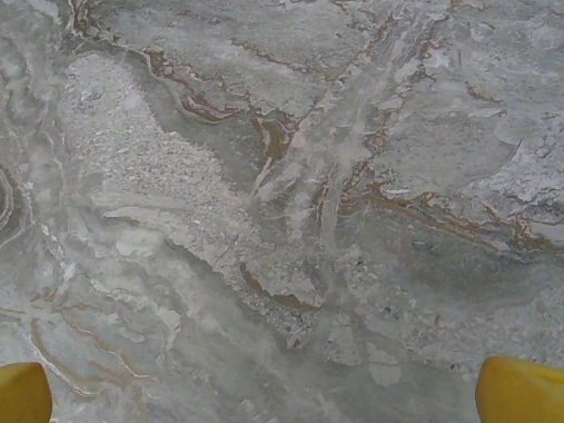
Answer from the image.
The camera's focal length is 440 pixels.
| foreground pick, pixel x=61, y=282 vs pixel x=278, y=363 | pixel x=278, y=363 |
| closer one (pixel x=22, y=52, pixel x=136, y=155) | pixel x=136, y=155 |
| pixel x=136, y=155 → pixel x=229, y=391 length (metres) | 0.13 |
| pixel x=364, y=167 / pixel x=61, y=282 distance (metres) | 0.16 |
